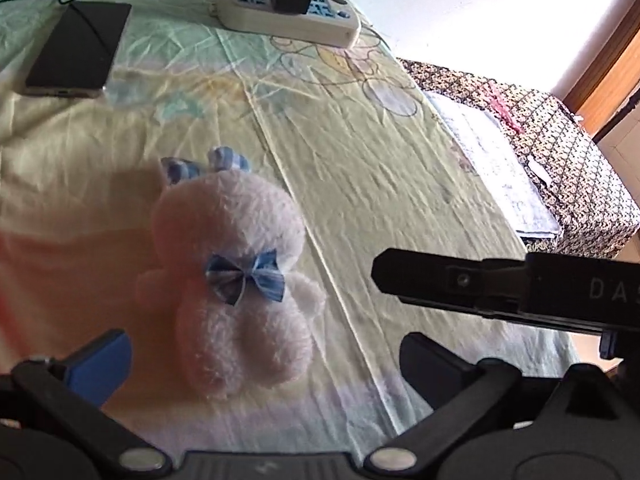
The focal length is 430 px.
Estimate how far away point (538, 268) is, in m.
0.108
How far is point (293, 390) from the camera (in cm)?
22.6
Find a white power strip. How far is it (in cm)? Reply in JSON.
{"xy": [287, 28], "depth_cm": 43.9}
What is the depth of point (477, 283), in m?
0.136
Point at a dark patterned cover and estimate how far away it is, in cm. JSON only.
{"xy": [562, 146], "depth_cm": 82.6}
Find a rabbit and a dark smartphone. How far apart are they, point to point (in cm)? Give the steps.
Rabbit: at (229, 286), depth ≈ 20.5 cm
Dark smartphone: at (78, 49), depth ≈ 34.0 cm
Offset across the image ≈ 24.9 cm
Depth offset = 34.0 − 20.5 = 13.5 cm
Distance = √(offset across the image² + depth offset²) = √(24.9² + 13.5²) = 28.3 cm
